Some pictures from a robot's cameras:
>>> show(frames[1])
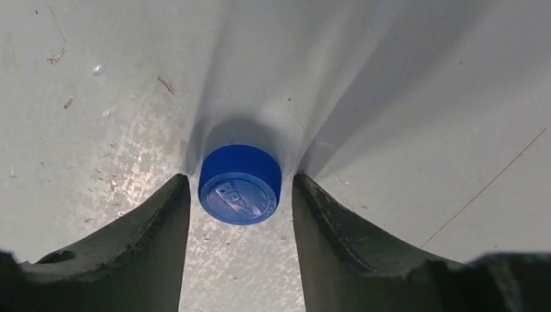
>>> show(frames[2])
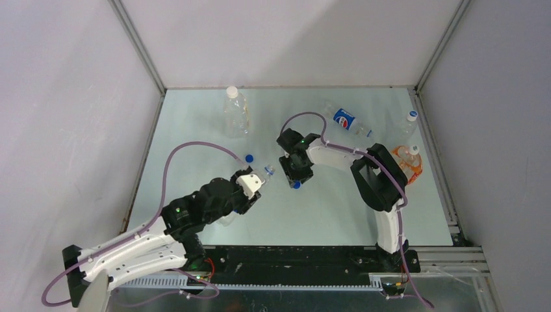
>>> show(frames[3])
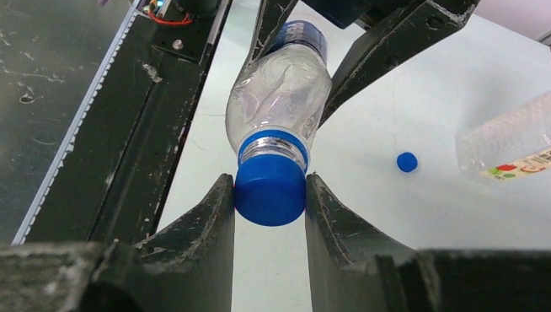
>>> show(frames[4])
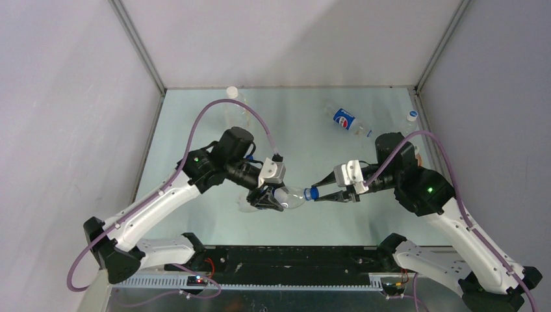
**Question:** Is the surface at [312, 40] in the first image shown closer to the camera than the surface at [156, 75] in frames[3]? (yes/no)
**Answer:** yes

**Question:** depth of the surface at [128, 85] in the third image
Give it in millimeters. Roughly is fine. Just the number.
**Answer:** 470

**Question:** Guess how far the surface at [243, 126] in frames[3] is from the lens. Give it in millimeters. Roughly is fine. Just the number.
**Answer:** 180

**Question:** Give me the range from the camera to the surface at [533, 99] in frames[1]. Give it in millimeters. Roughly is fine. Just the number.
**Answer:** 126

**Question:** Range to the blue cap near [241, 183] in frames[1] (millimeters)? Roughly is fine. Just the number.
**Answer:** 136

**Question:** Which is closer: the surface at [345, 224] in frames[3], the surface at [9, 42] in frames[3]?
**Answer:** surface at [345, 224] in frames[3]

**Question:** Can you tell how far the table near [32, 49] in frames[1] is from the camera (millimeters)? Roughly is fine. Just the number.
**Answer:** 118

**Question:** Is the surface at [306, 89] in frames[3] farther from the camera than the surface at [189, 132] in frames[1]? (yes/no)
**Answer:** yes

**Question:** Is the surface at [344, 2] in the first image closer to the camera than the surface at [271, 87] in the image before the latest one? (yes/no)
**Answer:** yes

